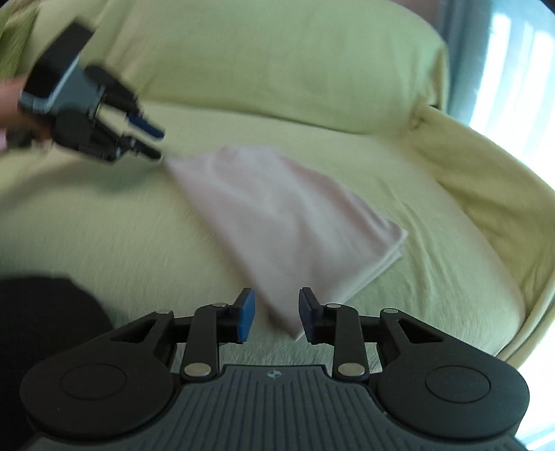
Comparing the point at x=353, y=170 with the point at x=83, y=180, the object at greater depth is the point at x=353, y=170.
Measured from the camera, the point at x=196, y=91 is 50.3 centimeters away.
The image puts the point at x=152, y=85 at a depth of 48.4 centimeters.
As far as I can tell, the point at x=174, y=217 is 24.1 centimeters from the camera.
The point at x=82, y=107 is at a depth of 17.1 centimeters.
